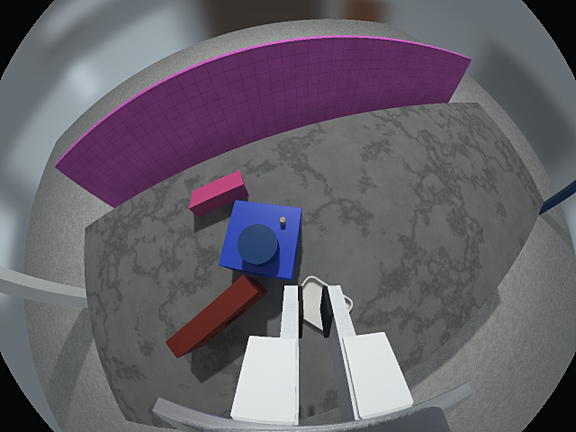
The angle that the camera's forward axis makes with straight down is 22 degrees.
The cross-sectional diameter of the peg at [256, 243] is 5.2 cm.
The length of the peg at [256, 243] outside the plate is 3.0 cm.
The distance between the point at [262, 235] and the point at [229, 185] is 15.1 cm.
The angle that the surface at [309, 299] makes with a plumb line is 90 degrees.
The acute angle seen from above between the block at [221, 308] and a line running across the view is 43 degrees.
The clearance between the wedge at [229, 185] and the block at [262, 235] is 3.8 cm.
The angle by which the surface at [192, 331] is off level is 0 degrees.
